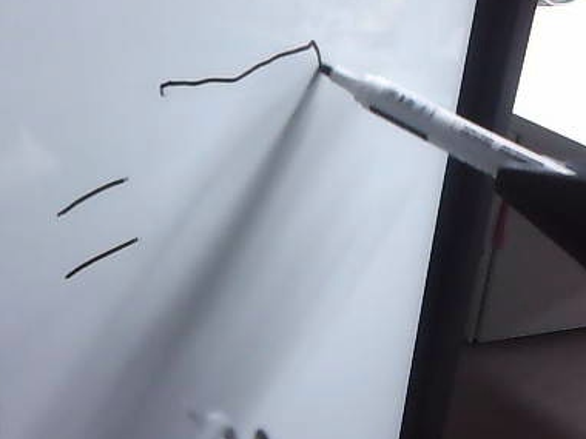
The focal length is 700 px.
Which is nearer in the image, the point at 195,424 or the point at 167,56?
the point at 167,56

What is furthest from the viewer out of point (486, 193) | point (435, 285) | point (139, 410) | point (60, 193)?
point (435, 285)

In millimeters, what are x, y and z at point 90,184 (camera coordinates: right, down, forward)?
(-72, -13, 251)

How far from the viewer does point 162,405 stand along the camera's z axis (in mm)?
334

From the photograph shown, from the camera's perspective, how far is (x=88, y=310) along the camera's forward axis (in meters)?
0.28

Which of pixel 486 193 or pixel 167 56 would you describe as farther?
pixel 486 193

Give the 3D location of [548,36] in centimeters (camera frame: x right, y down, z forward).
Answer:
(44.5, -32.0, 119.8)

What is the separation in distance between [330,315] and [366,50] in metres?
0.16

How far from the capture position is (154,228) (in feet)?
0.92

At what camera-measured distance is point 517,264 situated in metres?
1.48

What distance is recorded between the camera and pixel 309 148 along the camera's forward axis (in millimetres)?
324

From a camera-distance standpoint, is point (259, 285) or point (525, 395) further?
point (525, 395)

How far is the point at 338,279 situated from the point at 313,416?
101mm

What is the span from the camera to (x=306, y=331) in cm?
39.3

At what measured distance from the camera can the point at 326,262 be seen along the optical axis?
37.6 cm

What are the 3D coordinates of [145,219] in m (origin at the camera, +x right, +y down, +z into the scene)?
(-0.058, 0.000, 0.276)

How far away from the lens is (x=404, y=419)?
21.29 inches

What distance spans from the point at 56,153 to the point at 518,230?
1.31m

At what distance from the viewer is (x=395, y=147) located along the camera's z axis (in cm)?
37.3

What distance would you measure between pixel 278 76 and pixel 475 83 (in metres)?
0.15

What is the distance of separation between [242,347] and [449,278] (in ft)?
0.55

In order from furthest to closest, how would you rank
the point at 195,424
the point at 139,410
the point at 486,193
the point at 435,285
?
1. the point at 435,285
2. the point at 486,193
3. the point at 195,424
4. the point at 139,410

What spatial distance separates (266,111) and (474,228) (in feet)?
0.66
